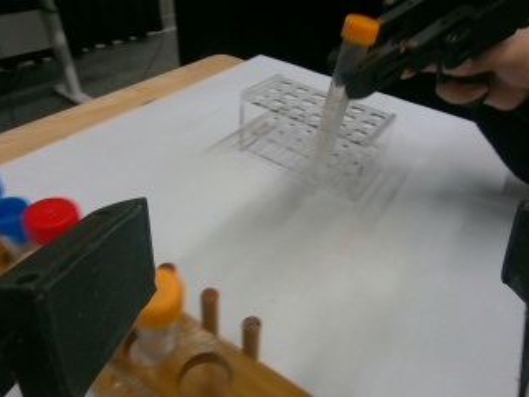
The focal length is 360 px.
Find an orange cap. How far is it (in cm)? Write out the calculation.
Pixel: (361, 27)
Endpoints: (345, 26), (377, 34)
Span in pixels = sqrt((377 - 345)^2 + (34 - 26)^2) = 33 px
True span: about 2.0 cm
Distance from the camera = focal length * true span / span in pixels = 360 * 2.0 / 33 = 21.8 cm
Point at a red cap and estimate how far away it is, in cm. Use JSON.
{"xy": [52, 214], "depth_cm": 15.0}
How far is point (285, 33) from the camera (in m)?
1.27
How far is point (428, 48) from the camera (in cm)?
22.2
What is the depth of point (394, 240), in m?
0.35
